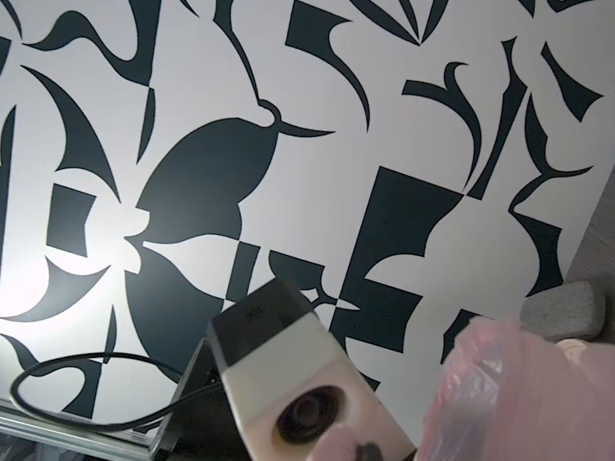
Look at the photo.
(1) From this vantage point, how far off is the point at (401, 177)?
Solution: The point at (401, 177) sits about 61.4 cm away.
(2) Is it the point at (451, 19) or the point at (228, 235) that's closer to the camera?
Solution: That would be the point at (451, 19).
(3) I want to know how far the point at (366, 200) is from the camera.
Solution: 62.8 cm.
(4) What's the depth to the point at (561, 113)?
Solution: It's roughly 56.5 cm from the lens.
(5) Please give distance of the point at (451, 19) from the point at (561, 113).
Solution: I get 20.1 cm.
(6) Give me the direct distance from the point at (366, 200) to the point at (415, 177).
Solution: 7.9 cm
